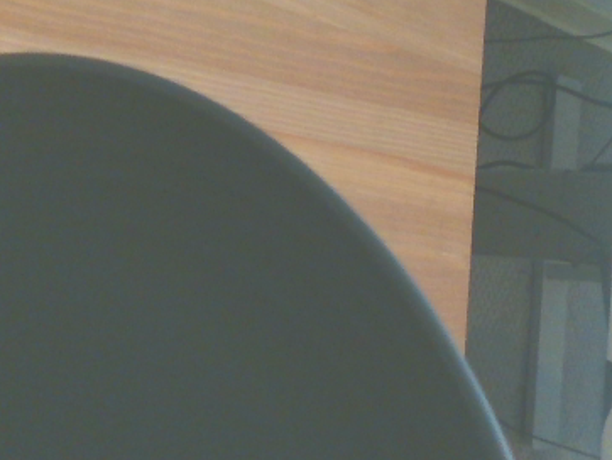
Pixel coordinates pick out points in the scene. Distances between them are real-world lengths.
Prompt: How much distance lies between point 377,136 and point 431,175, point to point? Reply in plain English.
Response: Point 377,136 and point 431,175 sit about 42 millimetres from each other.

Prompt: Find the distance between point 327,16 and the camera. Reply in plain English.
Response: Point 327,16 lies at roughly 407 millimetres from the camera.

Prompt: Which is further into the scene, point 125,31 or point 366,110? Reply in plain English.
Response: From the camera's viewpoint, the farther of point 125,31 and point 366,110 is point 366,110.

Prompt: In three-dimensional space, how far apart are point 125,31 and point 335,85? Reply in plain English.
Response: The actual distance between point 125,31 and point 335,85 is close to 104 millimetres.

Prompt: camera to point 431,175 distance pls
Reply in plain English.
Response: The depth of point 431,175 is 461 millimetres.

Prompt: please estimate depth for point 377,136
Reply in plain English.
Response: Point 377,136 appears at a camera distance of 433 millimetres.

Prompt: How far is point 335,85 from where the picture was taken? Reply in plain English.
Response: The camera sees point 335,85 at a depth of 412 millimetres.

